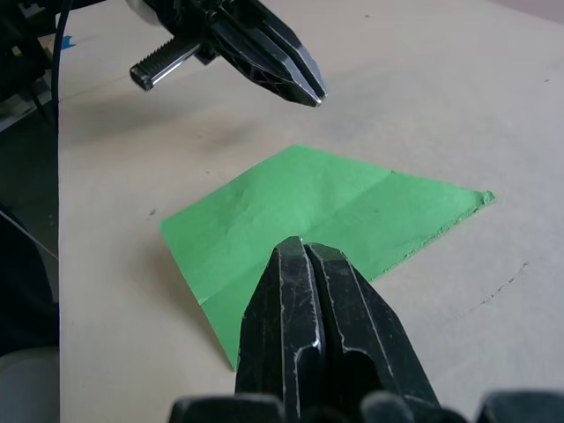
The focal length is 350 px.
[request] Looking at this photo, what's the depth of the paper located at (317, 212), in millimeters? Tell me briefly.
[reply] Relative to the camera, the paper located at (317, 212) sits at a depth of 173 mm.
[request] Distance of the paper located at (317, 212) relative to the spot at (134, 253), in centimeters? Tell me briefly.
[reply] The spot at (134, 253) and the paper located at (317, 212) are 9.5 cm apart.
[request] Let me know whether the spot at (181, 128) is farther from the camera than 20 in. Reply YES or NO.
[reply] NO
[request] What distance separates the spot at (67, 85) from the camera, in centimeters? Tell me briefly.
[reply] The spot at (67, 85) is at a depth of 30.2 cm.
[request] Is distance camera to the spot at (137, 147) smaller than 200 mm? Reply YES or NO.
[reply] NO
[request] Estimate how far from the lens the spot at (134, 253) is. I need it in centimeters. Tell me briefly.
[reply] In this image, the depth of the spot at (134, 253) is roughly 17.4 cm.
